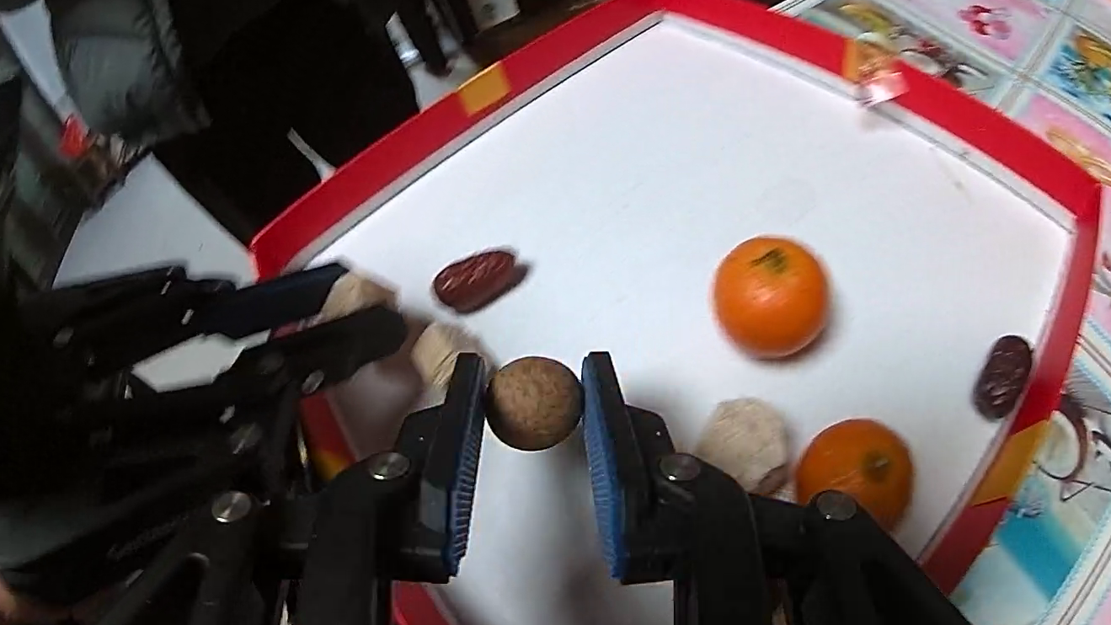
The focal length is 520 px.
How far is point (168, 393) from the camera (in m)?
0.099
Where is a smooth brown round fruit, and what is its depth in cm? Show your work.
Pixel: (536, 403)
Opposite edges: (534, 356), (534, 451)
Size in pixels = 451 − 356 = 95 px
Actual size ≈ 2.2 cm
Depth = focal length × actual size ÷ size in pixels = 520 × 2.2 ÷ 95 = 12.0 cm
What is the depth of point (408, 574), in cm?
6.6
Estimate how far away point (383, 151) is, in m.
0.230
